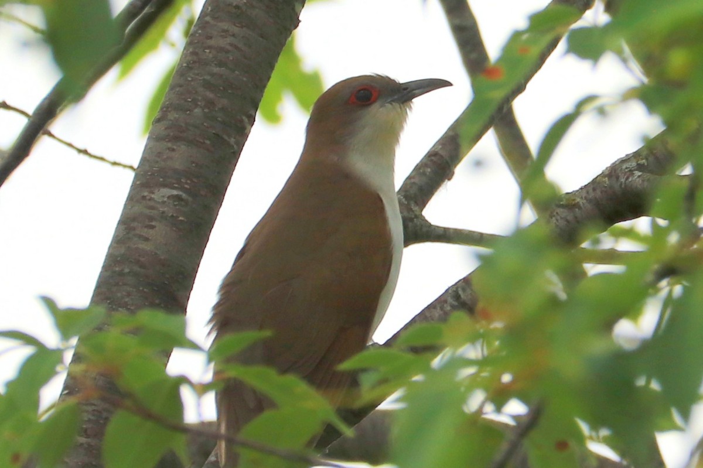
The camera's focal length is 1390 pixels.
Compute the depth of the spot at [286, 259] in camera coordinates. 54.0 cm
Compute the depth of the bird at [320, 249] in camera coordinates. 54.7 cm
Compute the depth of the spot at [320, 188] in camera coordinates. 58.6 cm
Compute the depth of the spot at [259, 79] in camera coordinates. 51.3 cm
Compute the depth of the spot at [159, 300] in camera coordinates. 46.8 cm
